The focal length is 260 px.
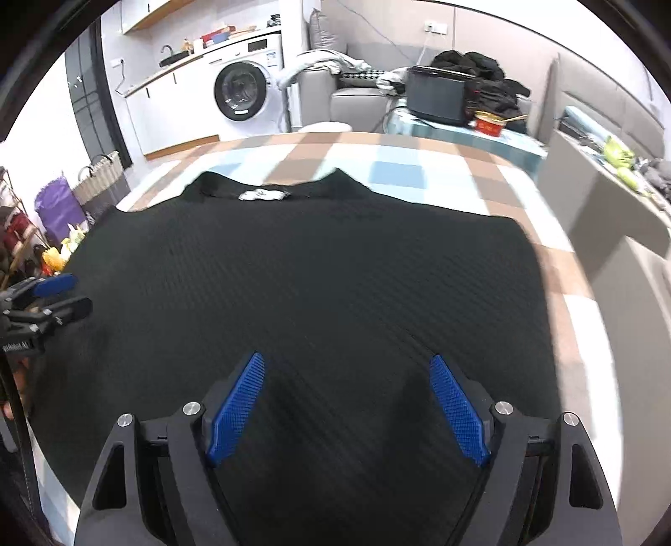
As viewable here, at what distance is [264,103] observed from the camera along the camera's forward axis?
4.959 feet

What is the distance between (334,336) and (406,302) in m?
0.048

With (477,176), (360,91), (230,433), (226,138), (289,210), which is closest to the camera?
(230,433)

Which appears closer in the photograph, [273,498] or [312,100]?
[273,498]

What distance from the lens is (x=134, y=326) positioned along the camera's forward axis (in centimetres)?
15.3

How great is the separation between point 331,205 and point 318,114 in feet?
5.235

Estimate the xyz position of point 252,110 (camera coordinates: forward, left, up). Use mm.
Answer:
(1537, 700, 1372)

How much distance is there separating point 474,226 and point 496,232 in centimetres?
2.1

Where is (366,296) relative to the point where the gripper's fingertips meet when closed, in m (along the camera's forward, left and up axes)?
(0.029, -0.013, 0.032)

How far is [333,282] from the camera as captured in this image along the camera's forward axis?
6.64 inches

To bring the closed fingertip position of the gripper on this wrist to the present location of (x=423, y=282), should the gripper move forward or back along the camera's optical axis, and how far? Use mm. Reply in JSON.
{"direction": "forward", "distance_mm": 31}

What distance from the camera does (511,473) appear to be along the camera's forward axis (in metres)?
0.042

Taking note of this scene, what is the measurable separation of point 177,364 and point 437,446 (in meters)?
0.159

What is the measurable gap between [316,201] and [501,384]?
0.206 m

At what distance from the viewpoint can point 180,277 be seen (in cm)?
18.5

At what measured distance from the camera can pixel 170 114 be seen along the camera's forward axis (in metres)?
1.665

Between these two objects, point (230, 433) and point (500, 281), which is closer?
point (230, 433)

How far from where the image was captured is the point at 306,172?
30.2 cm

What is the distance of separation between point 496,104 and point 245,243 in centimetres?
133.0

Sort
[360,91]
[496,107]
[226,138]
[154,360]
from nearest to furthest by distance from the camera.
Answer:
[154,360]
[496,107]
[360,91]
[226,138]

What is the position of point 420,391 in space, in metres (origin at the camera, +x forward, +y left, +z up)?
(0.122, -0.040, -0.053)

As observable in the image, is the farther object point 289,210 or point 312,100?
point 312,100

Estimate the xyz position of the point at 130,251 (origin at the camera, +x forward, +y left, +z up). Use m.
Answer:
(0.206, 0.232, 0.041)

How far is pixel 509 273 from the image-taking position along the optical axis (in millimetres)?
163

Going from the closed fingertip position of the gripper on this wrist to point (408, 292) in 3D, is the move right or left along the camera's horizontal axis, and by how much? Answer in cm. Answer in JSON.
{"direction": "right", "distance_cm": 3.9}

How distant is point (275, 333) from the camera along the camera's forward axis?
150 mm

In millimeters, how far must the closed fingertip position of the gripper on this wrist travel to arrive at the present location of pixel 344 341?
16
